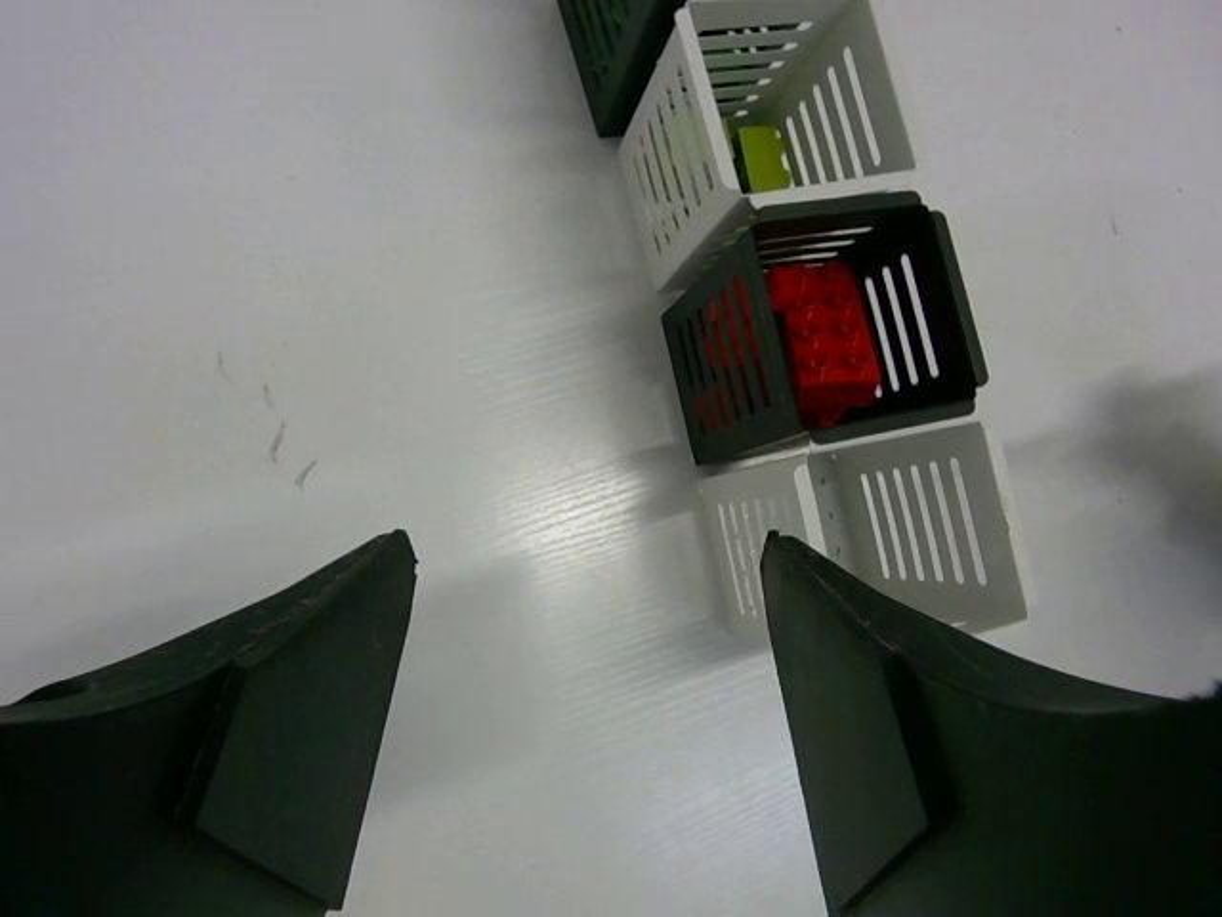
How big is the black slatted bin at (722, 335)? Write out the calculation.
Real span: about 12.6 cm
Opposite edges: (670, 351), (964, 292)
Span in pixels = sqrt((964 - 670)^2 + (351 - 292)^2) = 300 px
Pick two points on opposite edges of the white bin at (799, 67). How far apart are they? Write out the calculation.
Real span: about 12.6 cm
Opposite edges: (621, 163), (895, 90)
Span in pixels = sqrt((895 - 621)^2 + (163 - 90)^2) = 284 px
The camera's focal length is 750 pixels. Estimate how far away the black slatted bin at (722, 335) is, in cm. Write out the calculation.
Depth = focal length * real span / span in pixels = 750 * 12.6 / 300 = 31.5 cm
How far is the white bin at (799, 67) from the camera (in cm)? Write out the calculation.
Depth = focal length * real span / span in pixels = 750 * 12.6 / 284 = 33.3 cm
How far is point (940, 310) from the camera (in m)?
0.28
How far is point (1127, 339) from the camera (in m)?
0.43
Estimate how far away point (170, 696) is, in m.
0.07
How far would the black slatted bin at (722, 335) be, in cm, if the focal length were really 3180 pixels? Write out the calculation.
Depth = focal length * real span / span in pixels = 3180 * 12.6 / 300 = 133.6 cm
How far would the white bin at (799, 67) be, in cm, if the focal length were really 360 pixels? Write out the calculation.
Depth = focal length * real span / span in pixels = 360 * 12.6 / 284 = 16.0 cm
